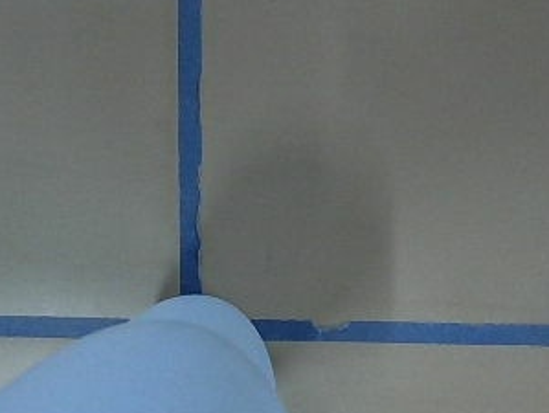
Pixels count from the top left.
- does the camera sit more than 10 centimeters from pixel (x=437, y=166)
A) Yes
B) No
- A
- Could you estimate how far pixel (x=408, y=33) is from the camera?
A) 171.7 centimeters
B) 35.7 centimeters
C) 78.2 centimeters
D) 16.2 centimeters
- B
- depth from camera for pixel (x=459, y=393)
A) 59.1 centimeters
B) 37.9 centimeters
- B
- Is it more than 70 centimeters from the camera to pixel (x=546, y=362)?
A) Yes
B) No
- B
